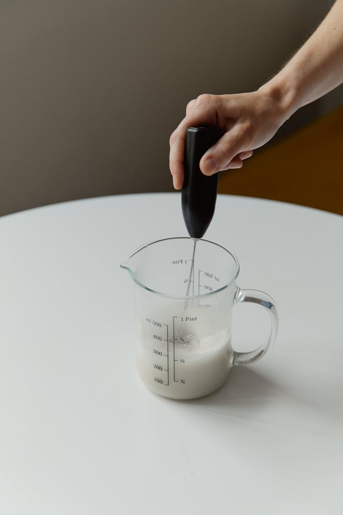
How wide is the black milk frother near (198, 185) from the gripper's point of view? 2.9 centimeters
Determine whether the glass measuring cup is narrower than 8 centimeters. no
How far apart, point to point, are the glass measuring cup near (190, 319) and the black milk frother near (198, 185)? 12.0 centimeters
